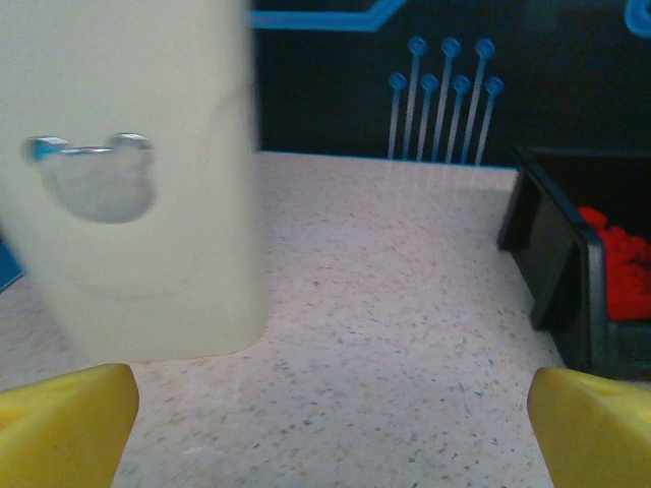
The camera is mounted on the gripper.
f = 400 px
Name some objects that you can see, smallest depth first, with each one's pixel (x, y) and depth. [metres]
cream plastic container: [128, 193], 0.170 m
black plastic bin: [560, 258], 0.224 m
red plastic part: [628, 258], 0.279 m

